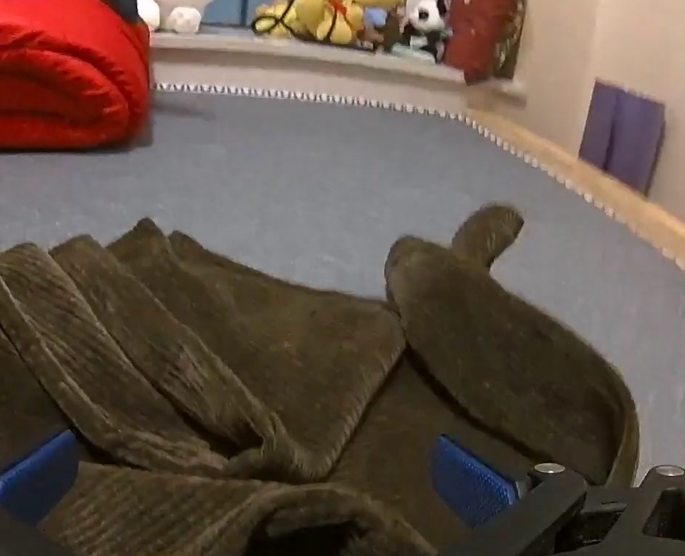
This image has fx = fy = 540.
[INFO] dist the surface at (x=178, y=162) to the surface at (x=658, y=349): 70 centimeters
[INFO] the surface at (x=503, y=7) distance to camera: 132 centimeters
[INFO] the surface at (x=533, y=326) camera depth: 36 centimeters
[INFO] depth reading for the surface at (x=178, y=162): 79 centimeters
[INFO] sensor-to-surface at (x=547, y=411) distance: 34 centimeters
